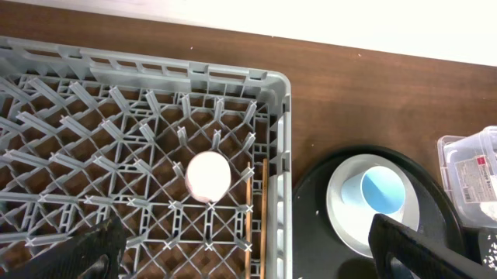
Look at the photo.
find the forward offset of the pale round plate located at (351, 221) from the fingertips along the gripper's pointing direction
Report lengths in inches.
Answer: 11.0 inches
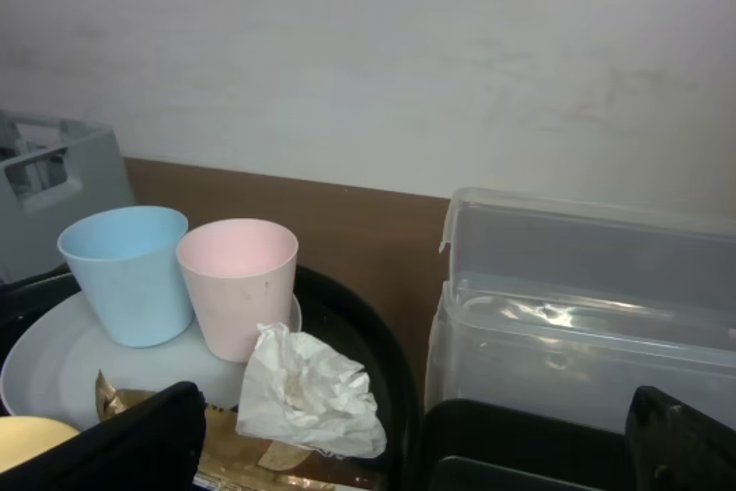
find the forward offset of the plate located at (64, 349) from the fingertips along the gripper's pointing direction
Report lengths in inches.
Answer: 7.1 inches
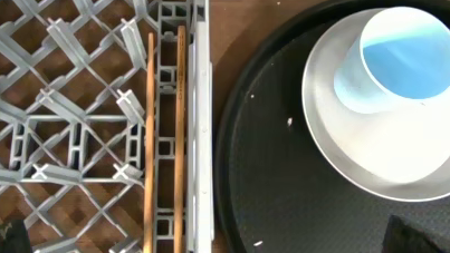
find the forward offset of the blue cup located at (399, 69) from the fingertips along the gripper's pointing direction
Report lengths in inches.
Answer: 8.7 inches
